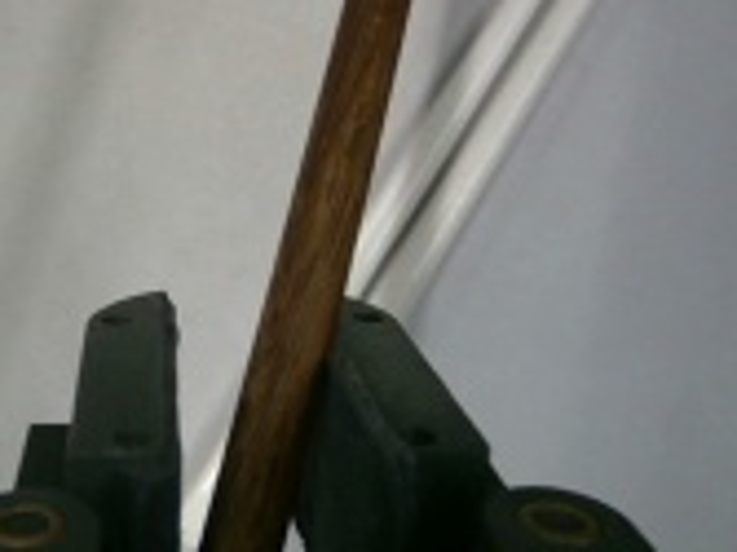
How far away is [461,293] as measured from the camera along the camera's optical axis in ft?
0.582

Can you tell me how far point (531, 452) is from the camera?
17.6 centimetres

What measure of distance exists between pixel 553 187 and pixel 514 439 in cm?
4.6

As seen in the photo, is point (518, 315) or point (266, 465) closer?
point (266, 465)

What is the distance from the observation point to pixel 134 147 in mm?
169

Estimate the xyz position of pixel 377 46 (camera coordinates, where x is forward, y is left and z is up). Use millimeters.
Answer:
(88, 0, 20)

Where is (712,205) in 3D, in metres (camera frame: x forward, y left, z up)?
(0.189, -0.059, 0.012)

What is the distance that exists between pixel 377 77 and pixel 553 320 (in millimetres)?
101

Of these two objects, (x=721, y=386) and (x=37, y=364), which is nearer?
(x=37, y=364)

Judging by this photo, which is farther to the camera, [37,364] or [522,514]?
[37,364]

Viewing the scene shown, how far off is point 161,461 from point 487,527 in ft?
0.082

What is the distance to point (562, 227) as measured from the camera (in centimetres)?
18.3

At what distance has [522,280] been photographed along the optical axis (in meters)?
0.180

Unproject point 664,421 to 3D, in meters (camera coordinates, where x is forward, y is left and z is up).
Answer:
(0.181, -0.050, -0.026)

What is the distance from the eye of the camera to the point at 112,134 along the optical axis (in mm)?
169

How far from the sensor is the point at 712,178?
190 mm

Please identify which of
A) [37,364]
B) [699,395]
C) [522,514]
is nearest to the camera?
[522,514]

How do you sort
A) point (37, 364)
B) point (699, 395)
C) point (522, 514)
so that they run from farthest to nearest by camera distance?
point (699, 395) → point (37, 364) → point (522, 514)

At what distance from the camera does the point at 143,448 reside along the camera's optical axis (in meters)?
0.075

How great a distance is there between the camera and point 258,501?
83mm

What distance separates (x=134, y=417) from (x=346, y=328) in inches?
0.94

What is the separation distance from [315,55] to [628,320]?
73 mm

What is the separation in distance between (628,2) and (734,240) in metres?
0.047
